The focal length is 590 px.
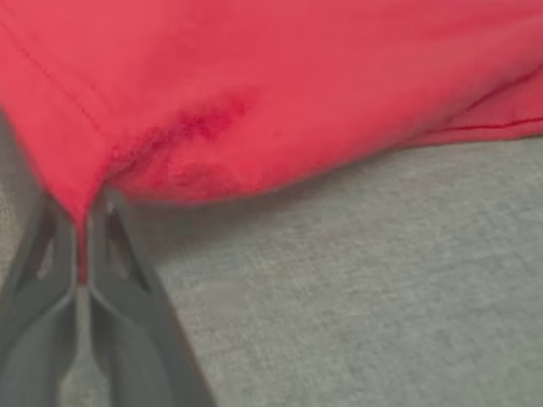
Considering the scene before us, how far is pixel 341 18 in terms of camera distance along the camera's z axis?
0.215 metres

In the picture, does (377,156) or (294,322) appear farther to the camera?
(377,156)

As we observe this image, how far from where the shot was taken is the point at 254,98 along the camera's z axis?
0.556 feet

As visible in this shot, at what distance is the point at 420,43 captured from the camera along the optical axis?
21.3cm

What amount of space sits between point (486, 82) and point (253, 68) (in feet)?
0.237

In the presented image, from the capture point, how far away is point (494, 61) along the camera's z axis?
0.206 m

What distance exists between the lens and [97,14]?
0.167 m

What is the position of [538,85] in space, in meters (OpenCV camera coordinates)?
(0.085, -0.039, 0.222)

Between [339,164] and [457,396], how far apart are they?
0.062 meters

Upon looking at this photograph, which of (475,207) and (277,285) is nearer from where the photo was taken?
(277,285)

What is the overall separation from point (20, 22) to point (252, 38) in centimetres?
7.5

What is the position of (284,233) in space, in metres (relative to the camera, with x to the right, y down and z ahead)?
(0.003, 0.008, 0.165)

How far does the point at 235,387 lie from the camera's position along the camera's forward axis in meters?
0.139

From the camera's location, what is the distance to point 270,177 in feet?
0.503

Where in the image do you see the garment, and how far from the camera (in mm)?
(284, 4), 212 mm

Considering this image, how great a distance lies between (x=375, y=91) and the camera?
0.602 ft

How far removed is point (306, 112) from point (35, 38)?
79 millimetres
